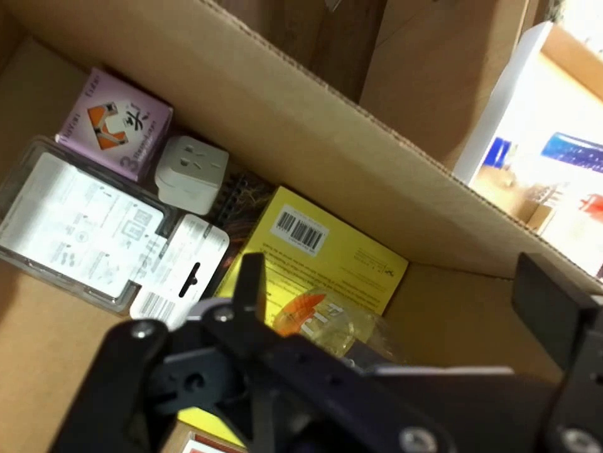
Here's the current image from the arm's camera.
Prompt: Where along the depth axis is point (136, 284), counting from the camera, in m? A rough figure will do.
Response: around 0.39 m

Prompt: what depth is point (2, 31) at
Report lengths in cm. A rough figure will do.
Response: around 35 cm

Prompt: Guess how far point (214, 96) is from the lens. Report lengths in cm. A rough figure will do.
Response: around 27 cm

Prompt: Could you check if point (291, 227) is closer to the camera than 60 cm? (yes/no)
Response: yes

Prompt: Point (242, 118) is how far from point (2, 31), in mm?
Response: around 216 mm

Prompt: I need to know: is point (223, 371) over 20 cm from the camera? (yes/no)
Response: no

